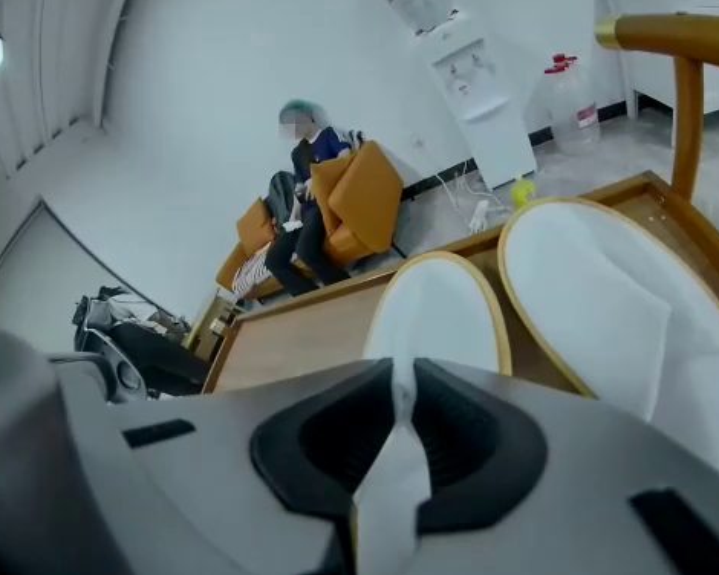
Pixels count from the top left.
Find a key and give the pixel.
Not visible.
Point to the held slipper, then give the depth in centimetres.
(436, 305), 15.6 centimeters
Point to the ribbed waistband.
Can't see any ribbed waistband.
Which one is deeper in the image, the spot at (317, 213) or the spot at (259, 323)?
The spot at (317, 213).
